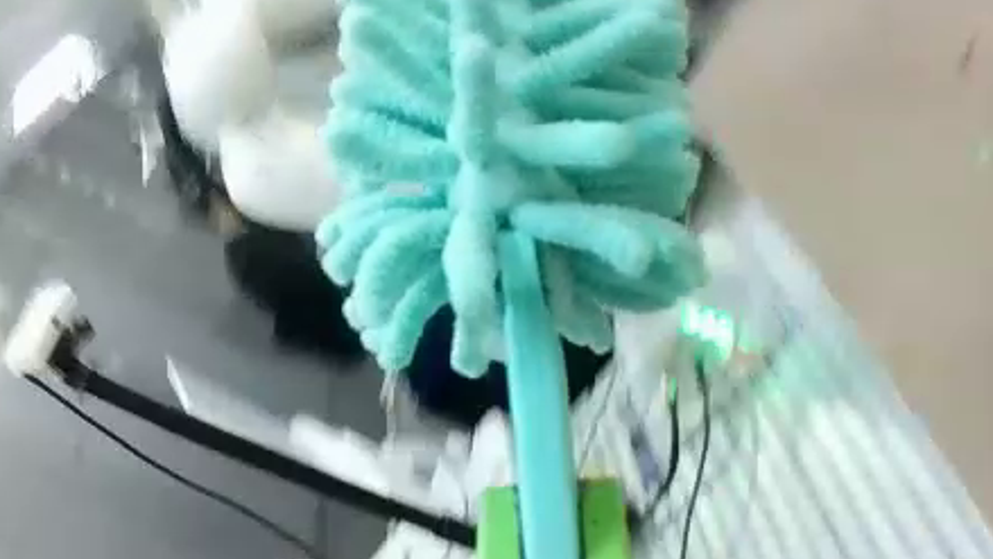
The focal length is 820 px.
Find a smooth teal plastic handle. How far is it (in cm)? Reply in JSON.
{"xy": [548, 519], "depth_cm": 13.7}
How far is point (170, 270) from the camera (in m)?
3.890
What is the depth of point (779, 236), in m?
1.004
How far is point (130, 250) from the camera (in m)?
3.770
